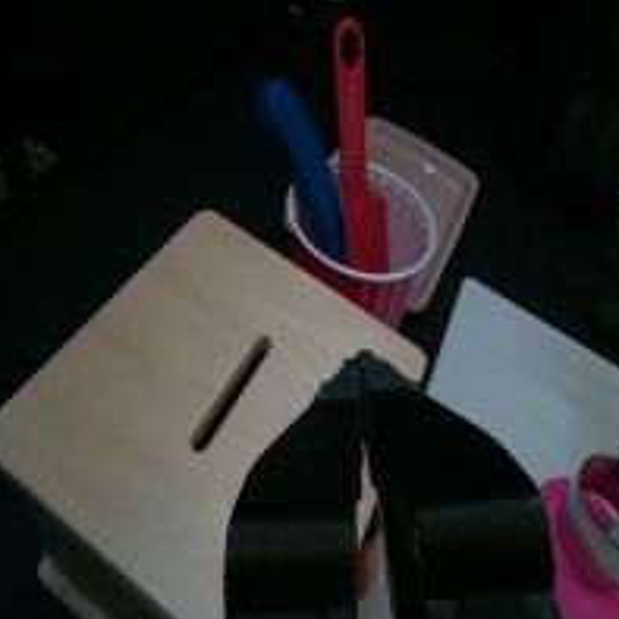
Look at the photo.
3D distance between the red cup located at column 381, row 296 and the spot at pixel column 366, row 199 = 6 cm
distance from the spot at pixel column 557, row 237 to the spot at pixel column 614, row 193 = 10 cm
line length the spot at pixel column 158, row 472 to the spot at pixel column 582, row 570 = 25 cm
